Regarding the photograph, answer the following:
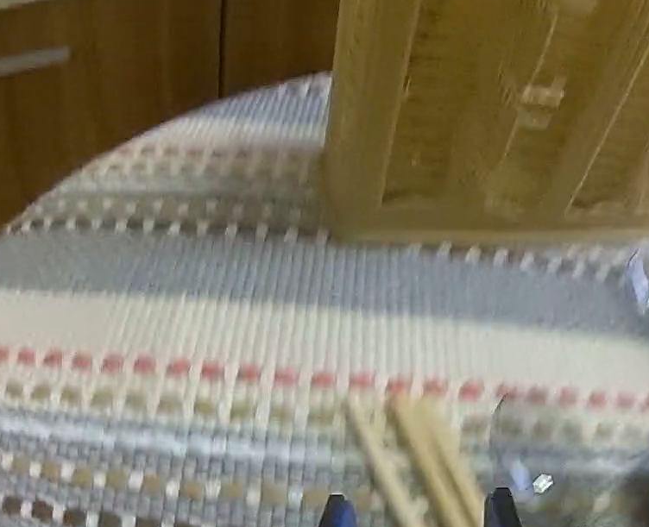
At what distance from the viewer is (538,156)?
19.6 centimetres

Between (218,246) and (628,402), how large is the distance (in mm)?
178

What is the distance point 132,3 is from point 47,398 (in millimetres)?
250

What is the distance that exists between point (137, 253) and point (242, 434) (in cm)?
9.6

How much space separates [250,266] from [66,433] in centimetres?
9.6

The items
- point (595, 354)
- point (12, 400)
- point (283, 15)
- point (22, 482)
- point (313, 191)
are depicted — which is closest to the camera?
point (22, 482)

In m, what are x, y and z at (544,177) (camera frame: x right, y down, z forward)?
(0.088, -0.039, 0.204)

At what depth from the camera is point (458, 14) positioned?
5.96 inches

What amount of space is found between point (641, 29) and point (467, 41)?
0.210 feet

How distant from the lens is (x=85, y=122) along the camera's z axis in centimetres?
36.1

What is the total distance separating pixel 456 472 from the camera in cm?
15.5

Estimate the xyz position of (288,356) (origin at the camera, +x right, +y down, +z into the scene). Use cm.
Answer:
(-1.3, 3.2, 18.5)

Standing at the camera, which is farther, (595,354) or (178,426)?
(595,354)

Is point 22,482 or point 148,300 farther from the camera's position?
point 148,300

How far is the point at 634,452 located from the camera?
0.162 metres

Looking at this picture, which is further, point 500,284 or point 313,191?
point 313,191

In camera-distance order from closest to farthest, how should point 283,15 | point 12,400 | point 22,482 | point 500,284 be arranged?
point 22,482 < point 12,400 < point 500,284 < point 283,15

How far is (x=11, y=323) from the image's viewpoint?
0.627 ft

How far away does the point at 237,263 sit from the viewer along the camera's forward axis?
0.214m

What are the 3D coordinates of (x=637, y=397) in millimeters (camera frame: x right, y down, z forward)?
(124, 49, 179)

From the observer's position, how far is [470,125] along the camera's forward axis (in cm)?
18.5

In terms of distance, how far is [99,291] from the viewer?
0.663ft
